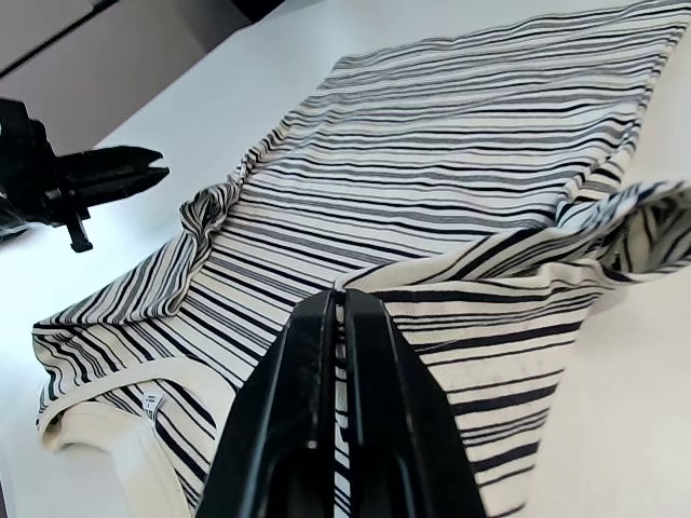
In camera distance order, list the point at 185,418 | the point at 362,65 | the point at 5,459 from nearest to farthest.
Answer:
the point at 185,418 → the point at 5,459 → the point at 362,65

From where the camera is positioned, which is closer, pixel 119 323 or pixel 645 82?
pixel 645 82

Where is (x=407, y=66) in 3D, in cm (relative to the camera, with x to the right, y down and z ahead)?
(6.9, -23.1, 35.7)

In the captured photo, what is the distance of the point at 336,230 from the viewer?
9.62 inches

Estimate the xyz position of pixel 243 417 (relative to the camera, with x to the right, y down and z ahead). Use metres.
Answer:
(-0.019, 0.026, 0.061)

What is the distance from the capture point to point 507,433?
0.118 meters

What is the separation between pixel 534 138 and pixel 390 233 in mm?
112

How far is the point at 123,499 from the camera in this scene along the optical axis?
7.36 inches

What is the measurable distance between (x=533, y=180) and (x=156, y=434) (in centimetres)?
26.6

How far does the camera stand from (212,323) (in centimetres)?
23.7

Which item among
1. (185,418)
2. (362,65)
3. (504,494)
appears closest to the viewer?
(504,494)

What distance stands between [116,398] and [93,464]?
0.140 ft

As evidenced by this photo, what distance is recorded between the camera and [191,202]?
11.54 inches

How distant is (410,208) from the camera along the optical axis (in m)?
0.223

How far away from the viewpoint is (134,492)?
7.10 inches

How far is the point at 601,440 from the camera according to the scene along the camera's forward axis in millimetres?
116

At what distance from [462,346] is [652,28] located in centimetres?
28.9

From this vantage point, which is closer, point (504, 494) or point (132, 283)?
point (504, 494)

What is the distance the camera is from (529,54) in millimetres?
272

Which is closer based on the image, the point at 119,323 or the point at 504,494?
the point at 504,494

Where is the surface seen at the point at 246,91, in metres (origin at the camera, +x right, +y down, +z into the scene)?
(-0.162, -0.313, 0.548)

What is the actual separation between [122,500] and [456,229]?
250 millimetres

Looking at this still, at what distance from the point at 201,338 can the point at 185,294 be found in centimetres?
5.9
